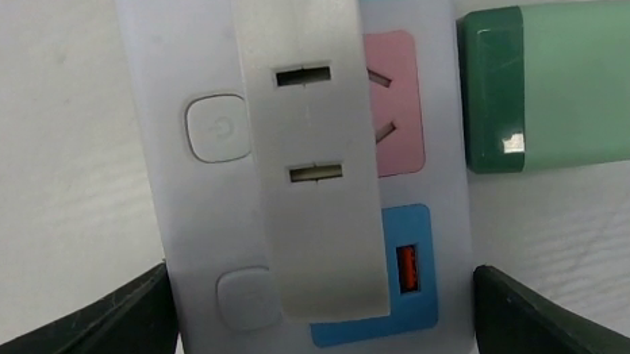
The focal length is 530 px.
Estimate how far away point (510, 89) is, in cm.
14.0
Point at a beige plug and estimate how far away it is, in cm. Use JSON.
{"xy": [310, 126], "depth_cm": 11.1}
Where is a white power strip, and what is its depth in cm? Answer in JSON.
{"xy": [161, 153], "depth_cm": 12.2}
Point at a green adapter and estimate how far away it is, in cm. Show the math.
Location: (553, 85)
Edges: (552, 3), (563, 167)
Size in pixels = sqrt((563 - 552)^2 + (167 - 3)^2) = 164 px
Physical size ≈ 4.4 cm
Depth = focal length * physical size / size in pixels = 530 * 4.4 / 164 = 14.2 cm
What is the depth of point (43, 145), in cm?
18.8
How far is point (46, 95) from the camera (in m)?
0.185
